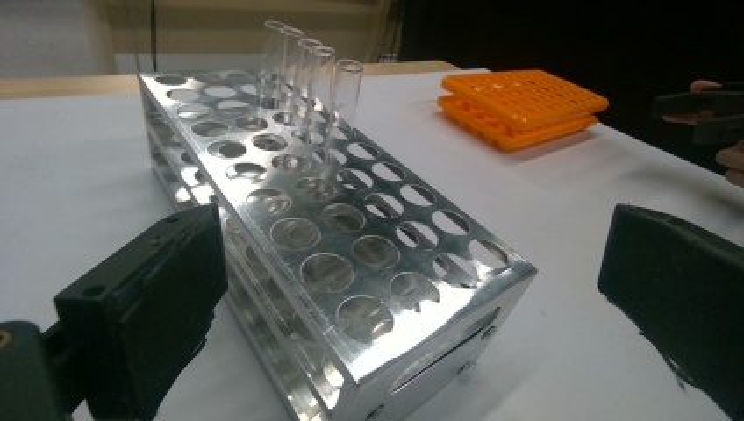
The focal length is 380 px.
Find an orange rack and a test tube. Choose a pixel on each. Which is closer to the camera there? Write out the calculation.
Orange rack: pixel (518, 107), depth ≈ 43.2 cm
Test tube: pixel (350, 69), depth ≈ 21.8 cm
Depths: 21.8 < 43.2
Answer: test tube
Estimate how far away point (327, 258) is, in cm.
14.7
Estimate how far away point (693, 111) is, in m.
0.422
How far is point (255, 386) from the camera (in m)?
0.172
